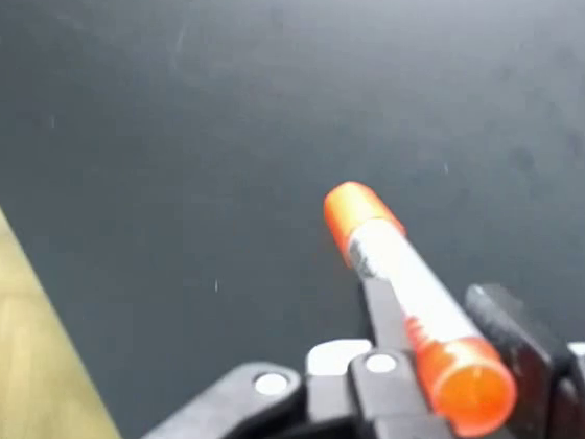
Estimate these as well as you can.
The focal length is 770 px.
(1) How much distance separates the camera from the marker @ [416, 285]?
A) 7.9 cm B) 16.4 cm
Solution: B
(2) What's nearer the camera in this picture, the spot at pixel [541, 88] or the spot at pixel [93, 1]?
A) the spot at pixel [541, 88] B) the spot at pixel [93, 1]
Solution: A
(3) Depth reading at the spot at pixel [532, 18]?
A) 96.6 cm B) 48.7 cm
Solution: B
